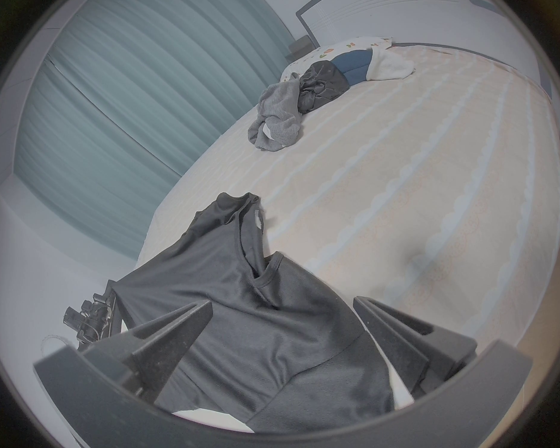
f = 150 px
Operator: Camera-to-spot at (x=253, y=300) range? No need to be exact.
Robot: 18cm
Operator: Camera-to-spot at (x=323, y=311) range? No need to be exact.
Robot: 14cm
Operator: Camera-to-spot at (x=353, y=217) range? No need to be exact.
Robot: 17cm
